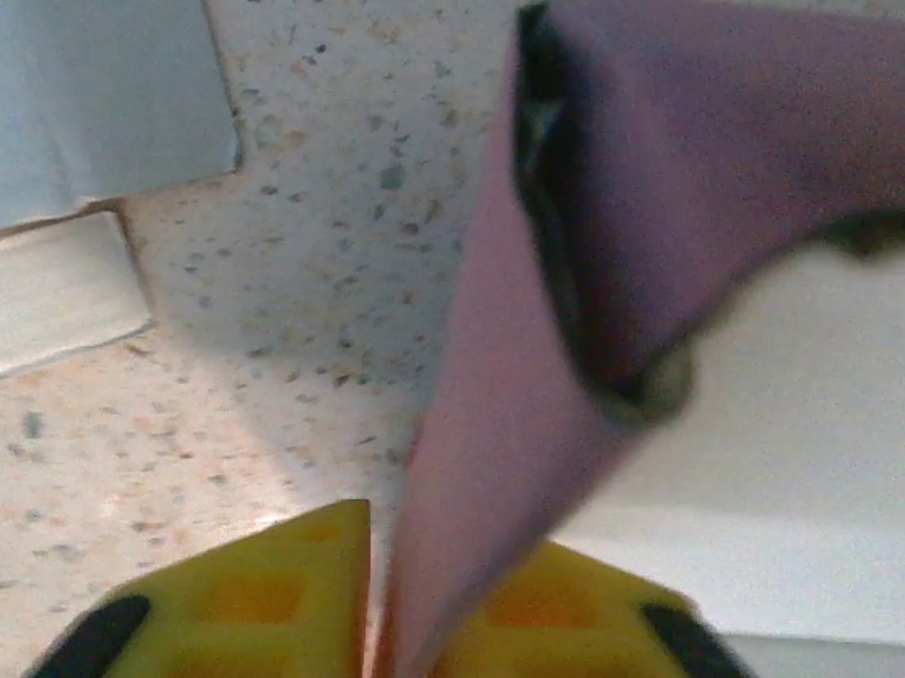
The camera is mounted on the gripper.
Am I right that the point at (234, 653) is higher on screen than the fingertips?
no
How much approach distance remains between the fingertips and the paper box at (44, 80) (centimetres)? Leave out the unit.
3.5
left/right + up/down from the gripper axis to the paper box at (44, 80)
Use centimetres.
left: 5.5 and up: 5.9
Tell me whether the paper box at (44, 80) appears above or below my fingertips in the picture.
above
